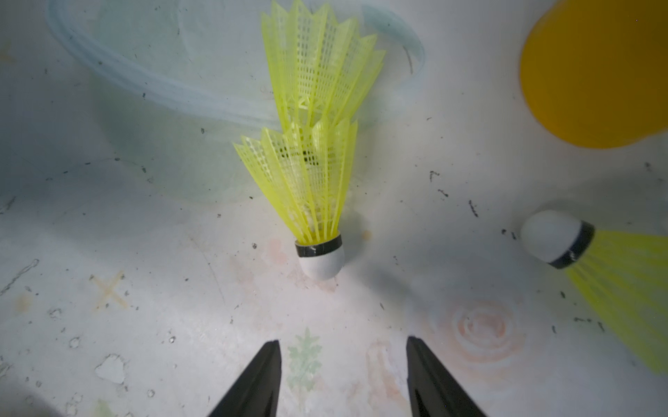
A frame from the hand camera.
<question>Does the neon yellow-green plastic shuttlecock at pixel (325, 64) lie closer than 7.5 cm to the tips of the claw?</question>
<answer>no</answer>
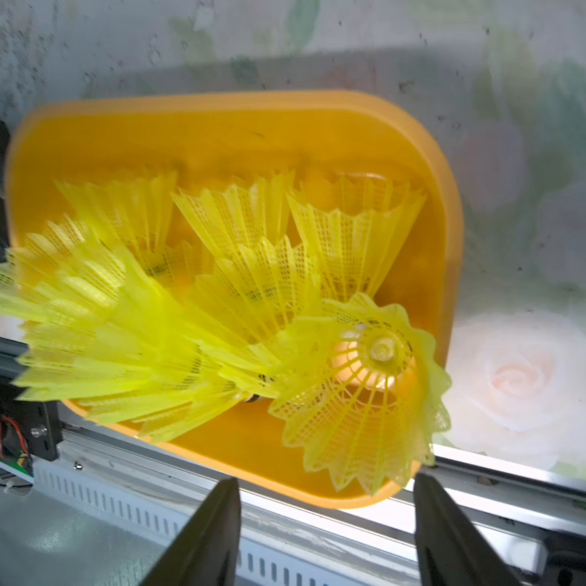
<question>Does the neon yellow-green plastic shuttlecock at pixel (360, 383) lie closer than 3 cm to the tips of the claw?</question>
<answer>no</answer>
